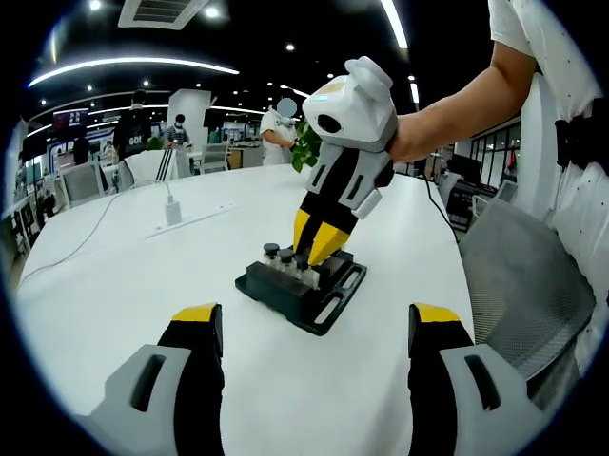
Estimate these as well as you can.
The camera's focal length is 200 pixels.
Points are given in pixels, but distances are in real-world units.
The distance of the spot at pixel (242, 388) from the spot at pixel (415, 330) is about 6.0 in.
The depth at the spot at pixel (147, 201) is 21.8 in.
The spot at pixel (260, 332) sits 7.4 in from the camera.
